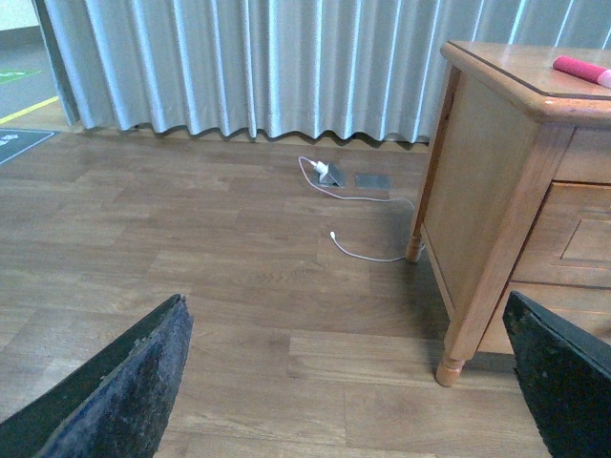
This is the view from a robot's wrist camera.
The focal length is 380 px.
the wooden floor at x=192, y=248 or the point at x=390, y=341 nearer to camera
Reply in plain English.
The point at x=390, y=341 is closer to the camera.
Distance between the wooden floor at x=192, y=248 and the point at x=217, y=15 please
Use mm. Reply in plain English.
Roughly 892 millimeters.
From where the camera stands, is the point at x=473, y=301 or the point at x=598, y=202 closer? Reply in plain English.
Closer: the point at x=598, y=202
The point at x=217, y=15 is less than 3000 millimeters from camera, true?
Yes.
